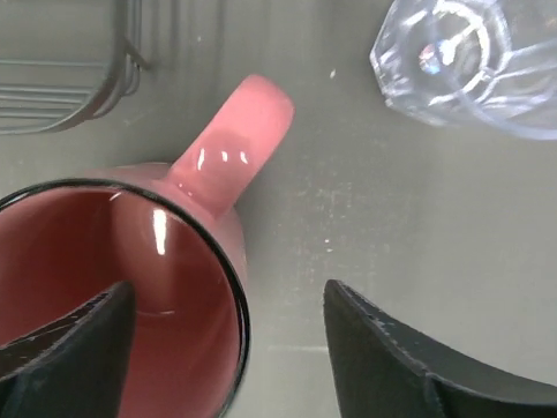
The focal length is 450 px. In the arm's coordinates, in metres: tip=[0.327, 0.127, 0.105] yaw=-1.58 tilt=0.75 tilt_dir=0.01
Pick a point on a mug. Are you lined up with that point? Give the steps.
Mug: at (157, 226)
Spot straight below the gripper: (229, 289)
Gap right in the image ≈ -0.038 m
Gap up in the image ≈ 0.011 m
Image right, in the arm's axes = (cos(yaw), sin(yaw)) = (cos(-1.58), sin(-1.58)) = (-0.009, -1.000)
Image up, in the arm's axes = (-sin(yaw), cos(yaw)) = (1.000, -0.009)
Move = gap right * image right + gap up * image up = -0.038 * (-0.009, -1.000) + 0.011 * (1.000, -0.009) = (0.011, 0.038) m
Target = tip + move = (0.327, 0.127) + (0.011, 0.038) = (0.338, 0.165) m
Length of the move = sqrt(0.011^2 + 0.038^2) = 0.040 m
Lined up (within 0.02 m)? 0.040 >= 0.02, so no
